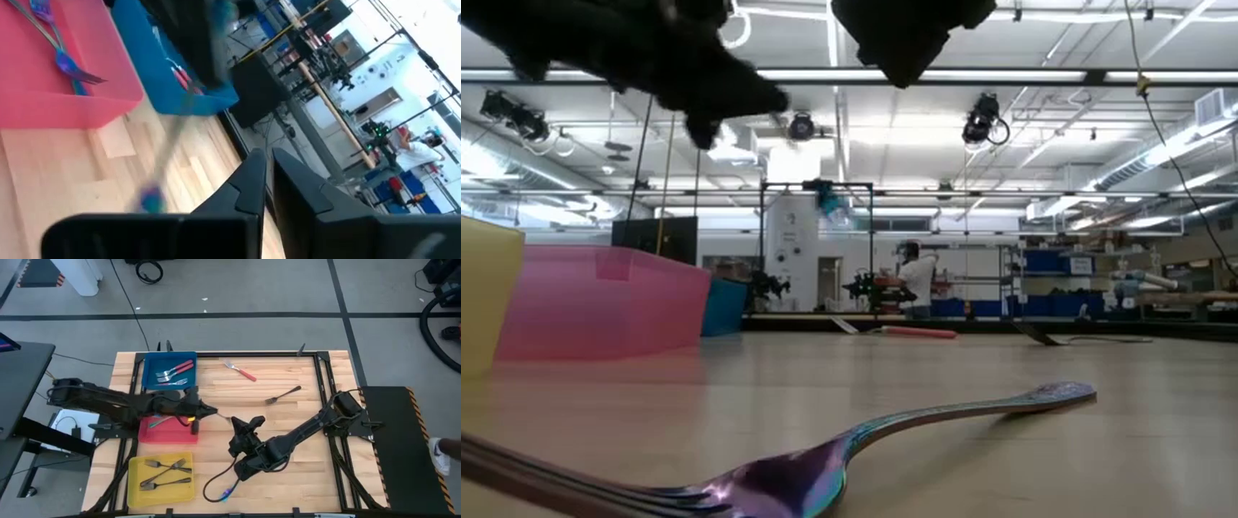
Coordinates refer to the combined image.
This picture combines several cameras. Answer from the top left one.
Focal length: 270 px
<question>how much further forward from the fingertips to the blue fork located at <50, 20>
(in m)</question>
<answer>0.277 meters</answer>
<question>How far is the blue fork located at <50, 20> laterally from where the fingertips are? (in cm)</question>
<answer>left 27.0 centimeters</answer>
